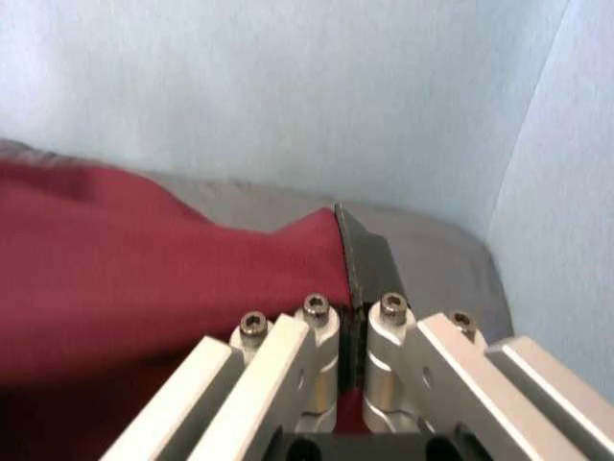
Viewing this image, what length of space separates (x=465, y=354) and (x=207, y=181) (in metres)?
0.659

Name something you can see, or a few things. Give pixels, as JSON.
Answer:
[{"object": "seat", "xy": [436, 258]}, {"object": "garment", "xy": [144, 264]}]

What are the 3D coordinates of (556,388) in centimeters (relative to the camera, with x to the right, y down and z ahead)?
(5.4, 2.5, 6.5)

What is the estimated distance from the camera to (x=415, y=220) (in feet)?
1.881

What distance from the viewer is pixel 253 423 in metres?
0.060

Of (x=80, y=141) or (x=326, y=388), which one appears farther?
(x=80, y=141)

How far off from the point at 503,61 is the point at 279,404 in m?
0.488

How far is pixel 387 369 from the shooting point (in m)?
0.093

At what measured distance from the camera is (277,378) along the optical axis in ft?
0.228

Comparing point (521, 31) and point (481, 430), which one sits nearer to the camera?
point (481, 430)

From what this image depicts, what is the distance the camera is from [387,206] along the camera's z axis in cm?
58.3

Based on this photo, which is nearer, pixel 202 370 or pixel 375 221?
pixel 202 370

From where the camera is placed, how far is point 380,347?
93 millimetres

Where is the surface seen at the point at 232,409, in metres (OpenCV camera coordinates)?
(-0.015, 0.027, 0.064)

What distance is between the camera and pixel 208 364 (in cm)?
7.4

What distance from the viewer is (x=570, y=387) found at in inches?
2.55

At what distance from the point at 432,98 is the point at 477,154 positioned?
9.9 cm

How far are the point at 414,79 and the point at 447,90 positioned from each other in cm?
4.9
